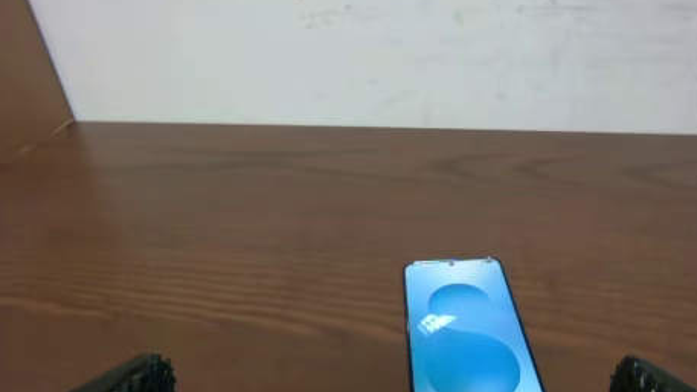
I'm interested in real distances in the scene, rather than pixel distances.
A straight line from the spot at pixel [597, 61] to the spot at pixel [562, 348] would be 0.362 m long.
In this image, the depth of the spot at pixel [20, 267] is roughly 0.432 m.
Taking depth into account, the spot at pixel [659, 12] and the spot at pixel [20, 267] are 0.647 m apart.
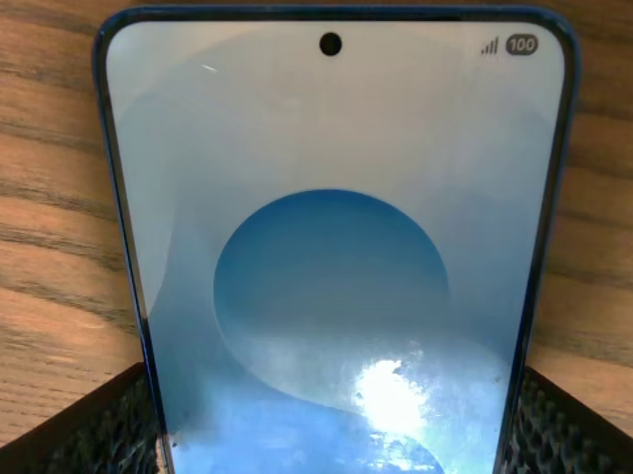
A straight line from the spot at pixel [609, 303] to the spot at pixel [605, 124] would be 0.037 m long.
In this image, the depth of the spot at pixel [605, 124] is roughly 0.073 m.
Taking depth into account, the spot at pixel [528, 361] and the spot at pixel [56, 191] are 0.103 m apart.
